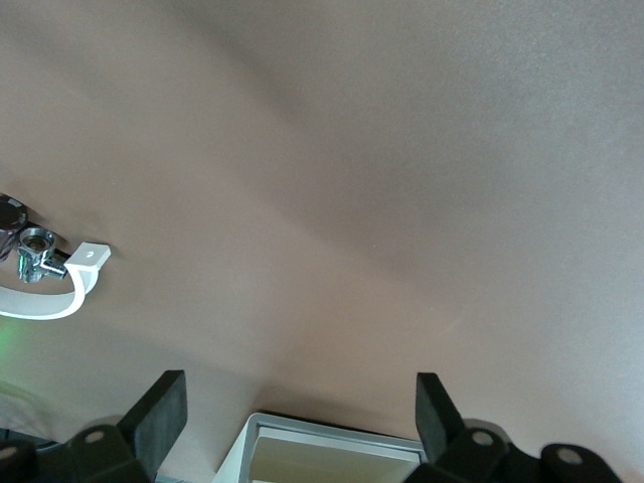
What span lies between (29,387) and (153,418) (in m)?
0.55

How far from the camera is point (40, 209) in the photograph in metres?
0.29

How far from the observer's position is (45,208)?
29.1 centimetres

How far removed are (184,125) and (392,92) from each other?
12.5 cm

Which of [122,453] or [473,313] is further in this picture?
[473,313]

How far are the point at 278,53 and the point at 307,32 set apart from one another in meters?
0.02

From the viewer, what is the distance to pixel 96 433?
0.341ft

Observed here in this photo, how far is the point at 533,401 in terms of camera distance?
465mm

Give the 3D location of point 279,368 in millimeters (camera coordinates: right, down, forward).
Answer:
(-52, 140, 445)

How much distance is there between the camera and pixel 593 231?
0.28m

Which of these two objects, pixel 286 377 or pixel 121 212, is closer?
pixel 121 212

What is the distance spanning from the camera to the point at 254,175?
25.8cm

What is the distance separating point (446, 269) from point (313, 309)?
0.12 meters

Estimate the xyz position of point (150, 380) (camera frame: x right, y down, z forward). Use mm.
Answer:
(-220, 170, 488)

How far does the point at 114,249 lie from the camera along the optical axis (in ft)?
1.04

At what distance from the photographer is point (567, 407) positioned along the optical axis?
47.0 centimetres

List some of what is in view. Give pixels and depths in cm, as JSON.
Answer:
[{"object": "strip", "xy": [52, 306], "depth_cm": 36.1}]

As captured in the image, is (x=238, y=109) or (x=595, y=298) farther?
(x=595, y=298)
